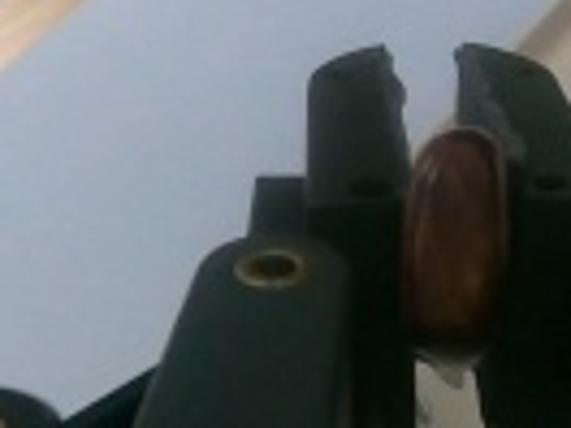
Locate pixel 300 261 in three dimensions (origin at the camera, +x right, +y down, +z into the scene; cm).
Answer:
(0.1, 0.4, 8.0)

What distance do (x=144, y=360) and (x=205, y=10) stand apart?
17.1 cm

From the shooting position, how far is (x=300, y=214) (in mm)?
92

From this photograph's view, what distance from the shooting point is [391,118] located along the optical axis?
101 mm

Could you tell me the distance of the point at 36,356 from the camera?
307mm

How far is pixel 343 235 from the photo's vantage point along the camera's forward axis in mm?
87

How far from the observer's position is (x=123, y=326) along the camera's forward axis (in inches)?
11.83

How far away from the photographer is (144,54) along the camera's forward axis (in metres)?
0.393

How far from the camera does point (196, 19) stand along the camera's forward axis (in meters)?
0.397

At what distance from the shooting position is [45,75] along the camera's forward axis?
411 mm

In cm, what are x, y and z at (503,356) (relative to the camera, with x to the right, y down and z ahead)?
(2.1, 1.3, 8.8)

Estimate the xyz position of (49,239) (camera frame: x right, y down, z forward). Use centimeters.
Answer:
(-8.3, 0.8, 34.0)

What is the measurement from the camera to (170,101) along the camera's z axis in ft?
1.201
